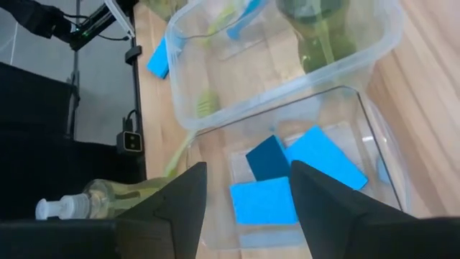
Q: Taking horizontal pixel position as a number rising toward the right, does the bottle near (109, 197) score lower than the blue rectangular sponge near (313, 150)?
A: yes
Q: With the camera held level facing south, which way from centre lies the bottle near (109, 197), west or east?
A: east
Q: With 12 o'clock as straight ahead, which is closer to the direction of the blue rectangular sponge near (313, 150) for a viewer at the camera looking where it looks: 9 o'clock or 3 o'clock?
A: 3 o'clock
